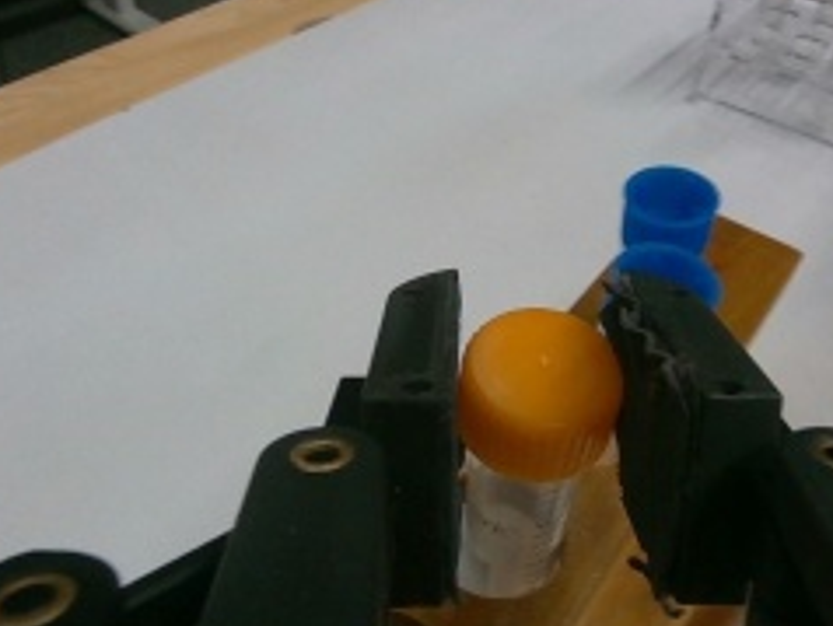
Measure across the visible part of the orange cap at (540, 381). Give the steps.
Real size ≈ 2.0 cm
Edges: (540, 309), (540, 480)
Apparent size = 480 - 309 = 171 px
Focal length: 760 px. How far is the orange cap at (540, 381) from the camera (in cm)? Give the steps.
Distance from the camera = focal length · real size / apparent size = 760 · 2.0 / 171 = 8.9 cm
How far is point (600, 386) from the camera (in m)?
0.087
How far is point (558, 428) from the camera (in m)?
0.083
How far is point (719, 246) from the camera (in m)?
0.179
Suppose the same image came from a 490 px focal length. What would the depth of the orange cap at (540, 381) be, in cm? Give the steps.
Distance from the camera = focal length · real size / apparent size = 490 · 2.0 / 171 = 5.7 cm
